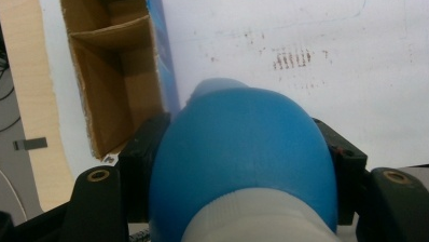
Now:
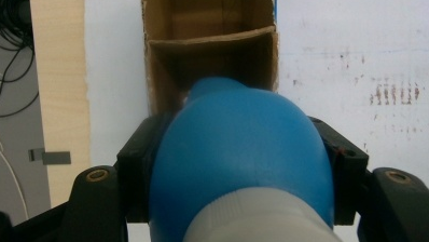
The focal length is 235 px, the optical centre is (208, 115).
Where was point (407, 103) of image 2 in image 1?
[303, 65]
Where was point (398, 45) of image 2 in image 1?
[288, 22]
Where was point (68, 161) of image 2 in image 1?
[45, 145]
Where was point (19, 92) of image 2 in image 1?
[8, 108]
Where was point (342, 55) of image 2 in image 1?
[246, 34]
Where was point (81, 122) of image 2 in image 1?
[51, 112]
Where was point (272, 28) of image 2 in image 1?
[147, 16]
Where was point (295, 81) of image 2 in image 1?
[213, 58]
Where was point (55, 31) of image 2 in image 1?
[22, 43]
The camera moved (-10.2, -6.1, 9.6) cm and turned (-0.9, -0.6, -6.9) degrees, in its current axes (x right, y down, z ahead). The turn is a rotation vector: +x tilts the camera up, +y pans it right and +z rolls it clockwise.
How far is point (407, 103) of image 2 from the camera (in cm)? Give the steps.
Match in image 1: (303, 65)
Lens distortion: small
Corrected for the turn = (303, 65) rotated by (0.9, 0.6, 6.9) degrees = (312, 73)
Parallax in x = 312 − 407 = -95 px
Pixels from centre = 312 − 208 = 104 px
Depth = (focal length × move right − pixels from centre × move ahead) ÷ parallax = (235 × (-10.2) − 104 × 9.6) ÷ (-95) = (-2397 − 998.4) ÷ (-95) = -3395.4 ÷ (-95) = 35.7 cm
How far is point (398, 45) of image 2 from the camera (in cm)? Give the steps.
Match in image 1: (288, 22)
Lens distortion: small
Corrected for the turn = (288, 22) rotated by (0.9, 0.6, 6.9) degrees = (302, 28)
Parallax in x = 302 − 398 = -96 px
Pixels from centre = 302 − 208 = 94 px
Depth = (focal length × move right − pixels from centre × move ahead) ÷ parallax = (235 × (-10.2) − 94 × 9.6) ÷ (-96) = (-2397 − 902.4) ÷ (-96) = -3299.4 ÷ (-96) = 34.4 cm
